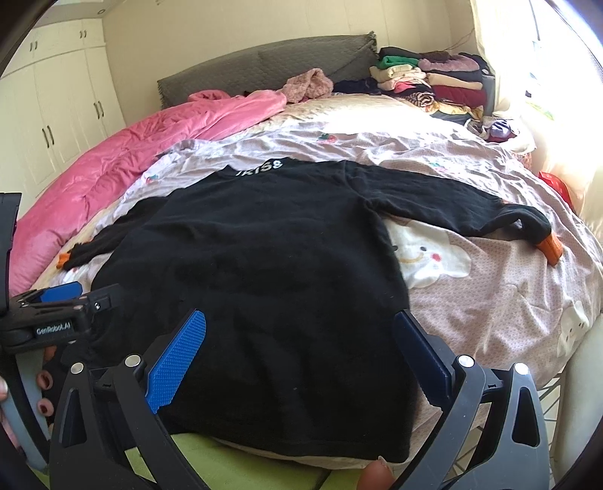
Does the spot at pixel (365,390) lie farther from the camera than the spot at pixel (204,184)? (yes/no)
No
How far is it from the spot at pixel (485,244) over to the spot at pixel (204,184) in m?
0.488 m
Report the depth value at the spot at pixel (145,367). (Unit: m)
0.062 m
